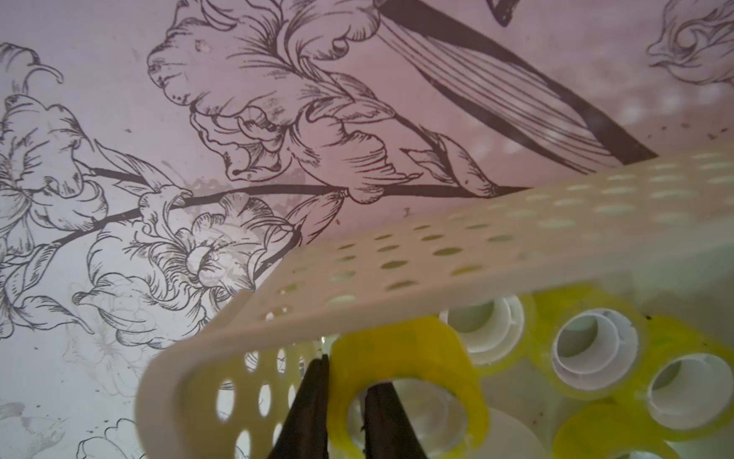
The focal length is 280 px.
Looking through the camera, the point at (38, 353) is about 14 cm away.
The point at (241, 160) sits 12 cm from the camera.
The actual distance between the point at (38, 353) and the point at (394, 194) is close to 20 cm.
